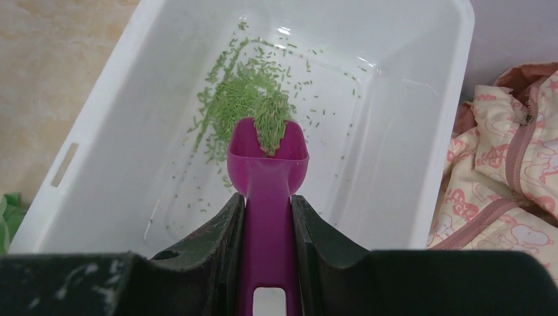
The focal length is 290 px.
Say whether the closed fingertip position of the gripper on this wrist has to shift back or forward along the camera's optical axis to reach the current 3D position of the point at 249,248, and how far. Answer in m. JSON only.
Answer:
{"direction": "back", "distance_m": 0.038}

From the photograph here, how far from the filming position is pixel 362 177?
38.8 cm

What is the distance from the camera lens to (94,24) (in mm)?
410

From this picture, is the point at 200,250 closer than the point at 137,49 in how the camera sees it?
Yes

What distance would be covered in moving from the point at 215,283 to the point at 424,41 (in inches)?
14.99

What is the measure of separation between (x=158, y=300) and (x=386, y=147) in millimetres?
349

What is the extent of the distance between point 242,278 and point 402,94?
1.090ft

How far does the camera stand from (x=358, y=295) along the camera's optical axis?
4.6 centimetres

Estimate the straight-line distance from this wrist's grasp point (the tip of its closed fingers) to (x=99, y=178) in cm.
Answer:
19.4

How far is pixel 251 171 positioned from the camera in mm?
159

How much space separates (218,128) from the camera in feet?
1.294

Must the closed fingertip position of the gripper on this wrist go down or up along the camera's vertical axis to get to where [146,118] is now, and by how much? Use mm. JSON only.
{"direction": "up", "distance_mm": 65}

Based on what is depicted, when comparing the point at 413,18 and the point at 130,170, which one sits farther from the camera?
the point at 413,18

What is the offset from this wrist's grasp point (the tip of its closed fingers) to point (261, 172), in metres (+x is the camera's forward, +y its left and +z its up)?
(0.009, 0.006, 0.014)

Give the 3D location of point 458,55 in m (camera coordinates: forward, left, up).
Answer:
(0.289, -0.184, 0.107)

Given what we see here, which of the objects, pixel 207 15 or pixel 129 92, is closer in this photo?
pixel 129 92

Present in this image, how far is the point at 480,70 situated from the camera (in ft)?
1.344

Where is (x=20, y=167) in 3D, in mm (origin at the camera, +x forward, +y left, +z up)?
(364, 336, -10)

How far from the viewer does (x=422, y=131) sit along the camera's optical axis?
29.2 centimetres

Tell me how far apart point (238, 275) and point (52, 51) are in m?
0.468

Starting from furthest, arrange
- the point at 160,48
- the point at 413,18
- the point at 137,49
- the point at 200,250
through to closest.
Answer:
the point at 413,18, the point at 160,48, the point at 137,49, the point at 200,250

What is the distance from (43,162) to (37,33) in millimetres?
188

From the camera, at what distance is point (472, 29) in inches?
11.67

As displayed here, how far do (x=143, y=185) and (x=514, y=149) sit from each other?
43.5 centimetres

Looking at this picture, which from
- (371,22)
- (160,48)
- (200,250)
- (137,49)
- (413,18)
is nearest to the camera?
(200,250)

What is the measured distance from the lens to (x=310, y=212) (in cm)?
11.5

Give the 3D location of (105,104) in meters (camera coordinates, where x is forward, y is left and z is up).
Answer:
(0.244, 0.150, 0.048)
